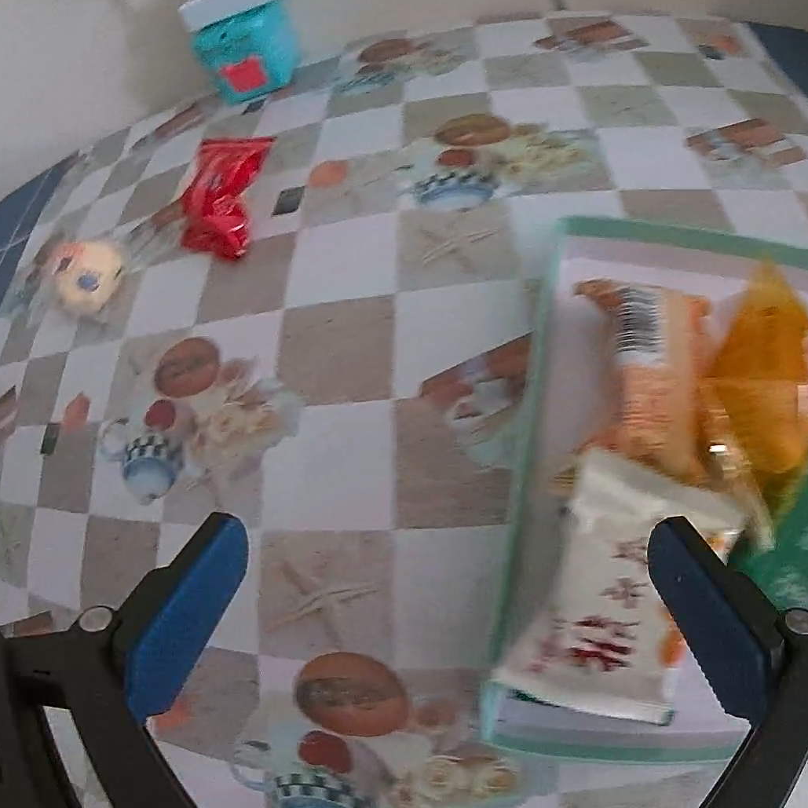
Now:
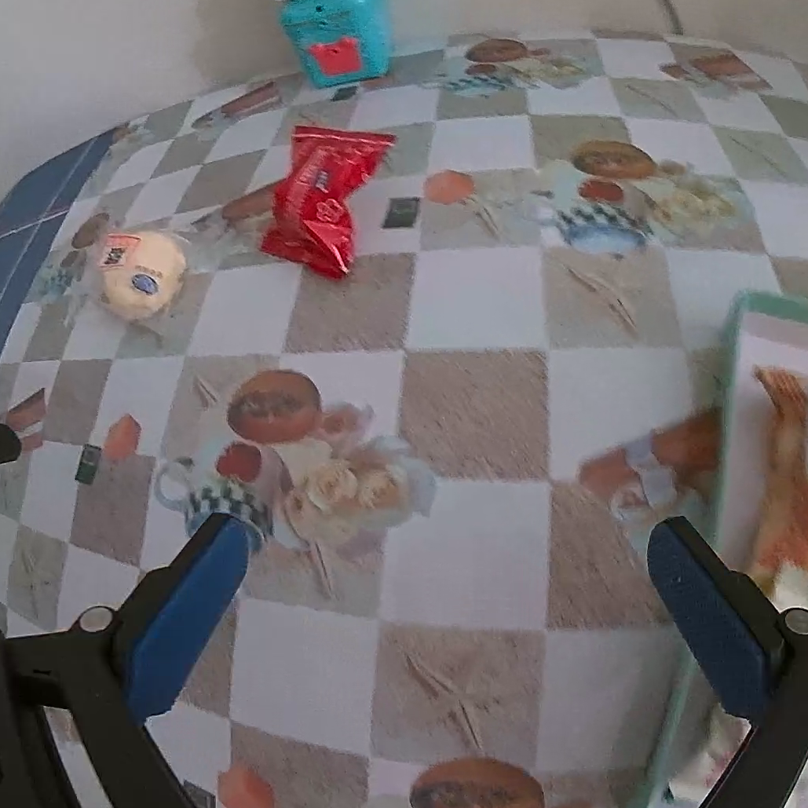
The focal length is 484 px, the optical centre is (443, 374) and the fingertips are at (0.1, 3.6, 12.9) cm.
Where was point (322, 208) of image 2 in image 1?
[218, 204]
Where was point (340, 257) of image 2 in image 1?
[236, 242]
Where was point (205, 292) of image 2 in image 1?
[138, 286]
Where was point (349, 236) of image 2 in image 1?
[243, 224]
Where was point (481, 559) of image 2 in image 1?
[338, 470]
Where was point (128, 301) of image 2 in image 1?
[77, 300]
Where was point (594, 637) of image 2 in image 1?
[434, 535]
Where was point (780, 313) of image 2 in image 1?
[606, 233]
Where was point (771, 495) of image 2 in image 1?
[602, 396]
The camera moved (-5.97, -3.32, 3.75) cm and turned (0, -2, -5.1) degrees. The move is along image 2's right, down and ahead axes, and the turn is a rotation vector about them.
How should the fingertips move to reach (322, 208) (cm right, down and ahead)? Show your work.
Match in image 1: (218, 204)
Lens distortion: too large to triangulate
Depth ≈ 23.4 cm
Right of the camera ≈ -6.3 cm
Down from the camera ≈ -8.6 cm
Offset = (right, down, depth) - fingertips = (-6.3, -8.6, 23.4) - (0.1, 3.6, 12.9) = (-6.4, -12.2, 10.5) cm
Between the fingers? no
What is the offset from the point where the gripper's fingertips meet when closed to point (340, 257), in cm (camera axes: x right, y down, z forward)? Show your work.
Match in image 1: (236, 242)
Lens distortion: too large to triangulate
Depth ≈ 24.9 cm
Right of the camera ≈ -5.5 cm
Down from the camera ≈ -6.3 cm
Offset = (right, down, depth) - fingertips = (-5.5, -6.3, 24.9) - (0.1, 3.6, 12.9) = (-5.6, -9.9, 12.0) cm
Between the fingers? no
